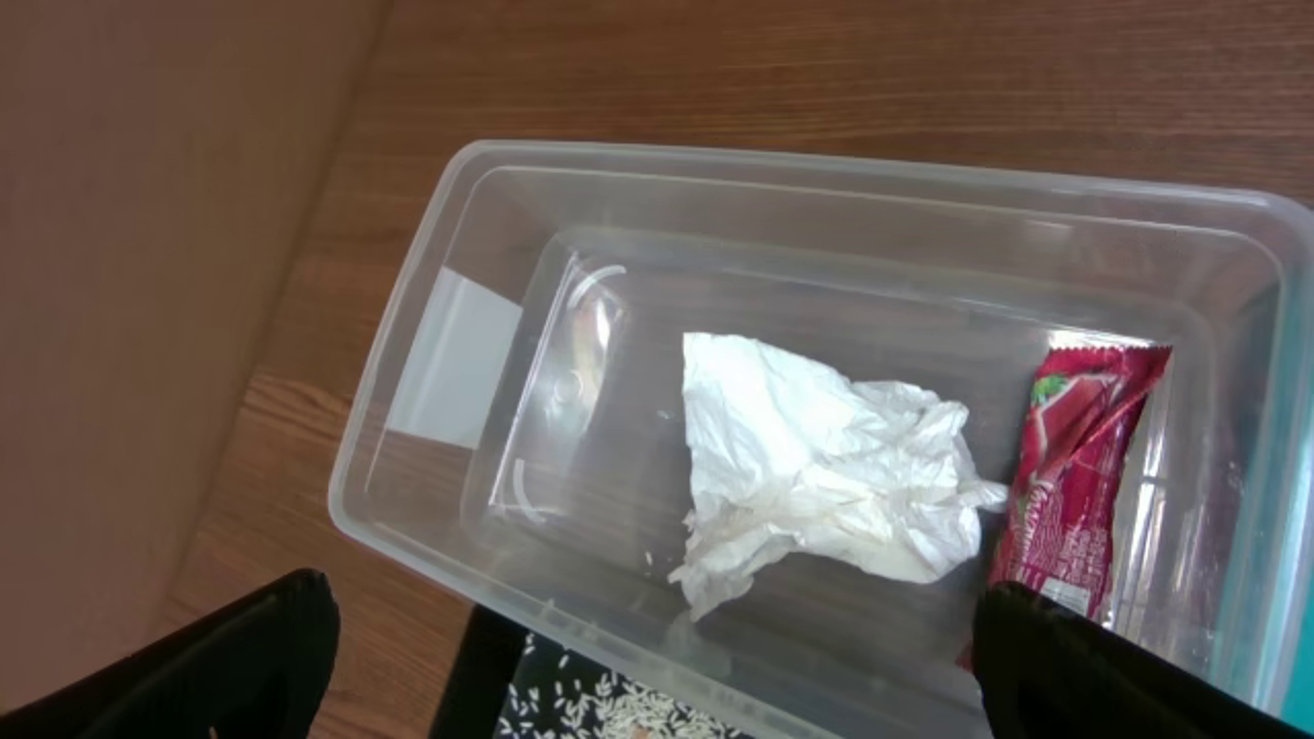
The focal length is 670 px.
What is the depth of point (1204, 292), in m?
0.224
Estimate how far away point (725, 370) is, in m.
0.290
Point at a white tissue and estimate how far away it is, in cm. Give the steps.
Pixel: (832, 475)
Endpoints: (692, 475), (1004, 494)
Span in pixels = √((1004 − 692)² + (494 − 475)²) = 313 px
Real span ≈ 12.2 cm
Distance = focal length × real span / span in pixels = 670 × 12.2 / 313 = 26.1 cm
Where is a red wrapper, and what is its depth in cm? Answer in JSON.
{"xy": [1093, 386], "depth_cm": 25.3}
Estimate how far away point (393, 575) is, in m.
0.402
